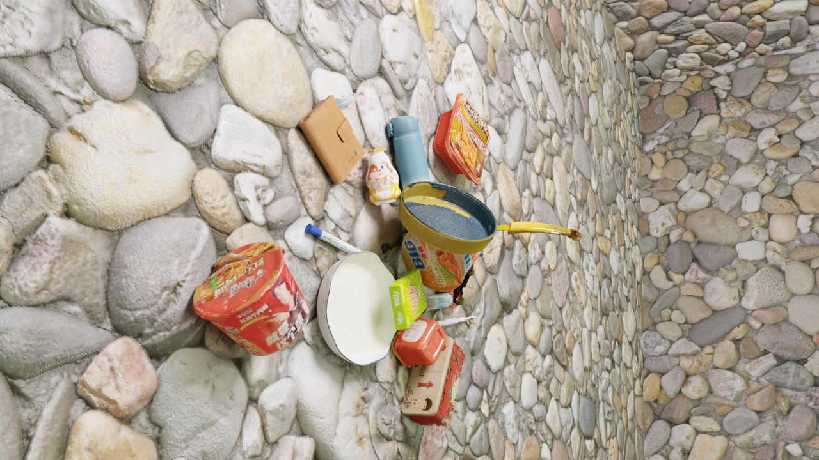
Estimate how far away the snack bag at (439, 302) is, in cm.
127.1
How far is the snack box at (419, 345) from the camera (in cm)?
116.3
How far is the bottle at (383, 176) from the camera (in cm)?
114.6
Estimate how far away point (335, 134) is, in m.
1.051
